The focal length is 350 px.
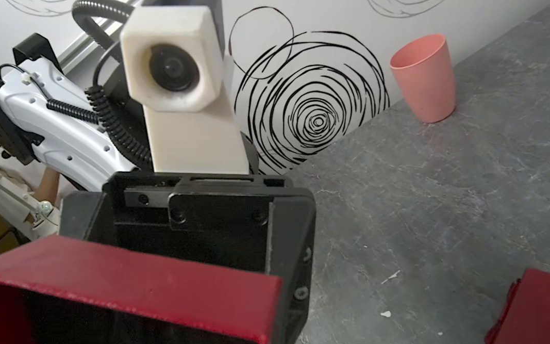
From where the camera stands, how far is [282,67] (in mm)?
687

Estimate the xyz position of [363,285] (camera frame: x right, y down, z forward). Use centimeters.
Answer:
(10.5, 12.9, 41.5)

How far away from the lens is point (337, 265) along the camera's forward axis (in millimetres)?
458

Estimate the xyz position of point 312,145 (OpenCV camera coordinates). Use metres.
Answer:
(0.078, -0.051, 0.765)

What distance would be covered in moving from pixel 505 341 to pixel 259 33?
0.567m

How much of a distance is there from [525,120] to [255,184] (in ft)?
1.483

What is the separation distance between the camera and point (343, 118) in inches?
29.43

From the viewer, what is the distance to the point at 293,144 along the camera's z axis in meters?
0.758

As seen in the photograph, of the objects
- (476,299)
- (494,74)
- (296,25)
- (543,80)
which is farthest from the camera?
(296,25)

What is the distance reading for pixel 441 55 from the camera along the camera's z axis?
0.505m

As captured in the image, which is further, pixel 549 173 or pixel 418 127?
pixel 418 127

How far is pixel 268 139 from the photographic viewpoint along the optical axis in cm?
74.7

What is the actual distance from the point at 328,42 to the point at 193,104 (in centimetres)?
57.9

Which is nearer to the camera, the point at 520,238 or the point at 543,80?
the point at 520,238

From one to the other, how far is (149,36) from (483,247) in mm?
381

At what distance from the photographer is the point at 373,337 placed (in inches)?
14.28

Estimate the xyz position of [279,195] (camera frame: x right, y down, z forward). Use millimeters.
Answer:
(1, 10, 154)

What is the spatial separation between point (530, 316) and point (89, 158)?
0.401 metres

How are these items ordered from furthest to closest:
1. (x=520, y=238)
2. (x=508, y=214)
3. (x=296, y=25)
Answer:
1. (x=296, y=25)
2. (x=508, y=214)
3. (x=520, y=238)

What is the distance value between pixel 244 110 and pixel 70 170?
0.391 m

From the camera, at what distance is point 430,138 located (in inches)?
21.48

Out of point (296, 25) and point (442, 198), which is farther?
point (296, 25)

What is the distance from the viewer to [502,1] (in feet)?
2.231
